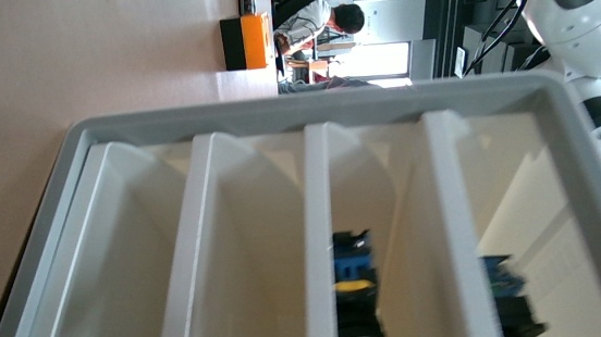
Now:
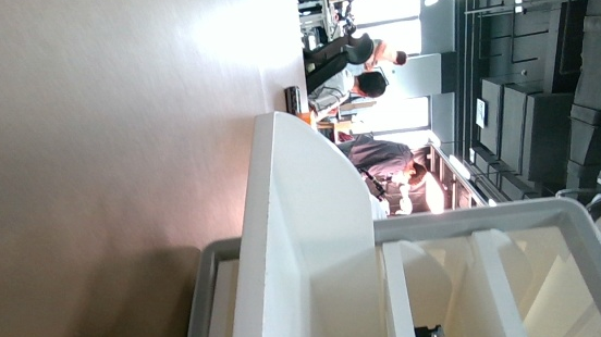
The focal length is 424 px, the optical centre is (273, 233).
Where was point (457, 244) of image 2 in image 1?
[404, 133]
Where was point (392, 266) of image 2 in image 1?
[313, 155]
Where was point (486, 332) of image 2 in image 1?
[427, 242]
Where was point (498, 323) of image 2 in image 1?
[442, 226]
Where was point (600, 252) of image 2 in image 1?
[584, 137]
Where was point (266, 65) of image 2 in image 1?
out of view
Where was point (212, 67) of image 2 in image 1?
out of view
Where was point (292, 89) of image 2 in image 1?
out of view
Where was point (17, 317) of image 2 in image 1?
out of view
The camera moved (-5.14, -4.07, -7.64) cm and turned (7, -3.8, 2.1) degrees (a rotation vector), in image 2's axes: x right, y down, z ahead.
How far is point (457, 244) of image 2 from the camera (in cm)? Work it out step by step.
In image 1: (404, 133)
Lens distortion: small
Without the rotation = (404, 133) rotated by (-7, 3.8, -2.1) degrees = (429, 180)
Parallax in y = 180 - 244 = -64 px
Pixels from centre = 180 - 233 = -53 px
Depth = (focal length * move down - pixels from centre * move ahead) / parallax = (424 * (-4.07) - (-53) * (-7.64)) / (-64) = (-1725.68 - 404.92) / (-64) = -2130.6 / (-64) = 33.3 cm
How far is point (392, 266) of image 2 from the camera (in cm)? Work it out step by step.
In image 1: (313, 155)
Lens distortion: small
Without the rotation = (313, 155) rotated by (-7, 3.8, -2.1) degrees = (339, 205)
Parallax in y = 205 - 266 = -61 px
Pixels from centre = 205 - 233 = -28 px
Depth = (focal length * move down - pixels from centre * move ahead) / parallax = (424 * (-4.07) - (-28) * (-7.64)) / (-61) = (-1725.68 - 213.92) / (-61) = -1939.6 / (-61) = 31.8 cm
